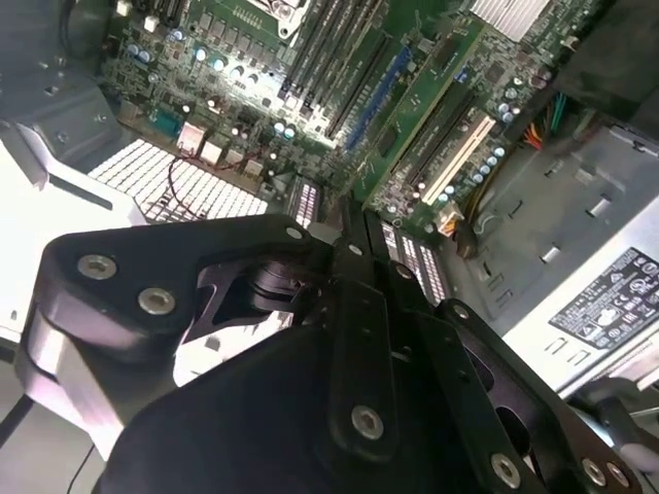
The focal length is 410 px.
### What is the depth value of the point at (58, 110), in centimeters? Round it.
It's roughly 24 cm from the lens.

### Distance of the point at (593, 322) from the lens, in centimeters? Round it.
It's 25 cm away.

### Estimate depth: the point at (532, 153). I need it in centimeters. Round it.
The camera is 32 cm from the point at (532, 153).

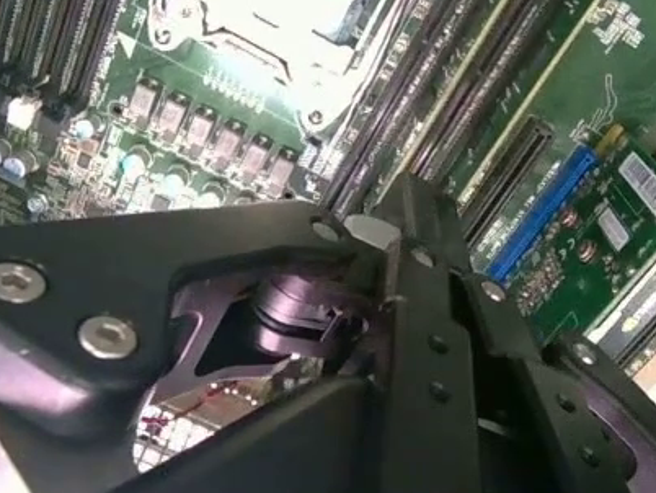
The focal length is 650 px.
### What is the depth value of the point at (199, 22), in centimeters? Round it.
It's roughly 21 cm from the lens.

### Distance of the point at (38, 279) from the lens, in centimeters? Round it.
It's 8 cm away.

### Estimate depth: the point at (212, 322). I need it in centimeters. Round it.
The camera is 10 cm from the point at (212, 322).

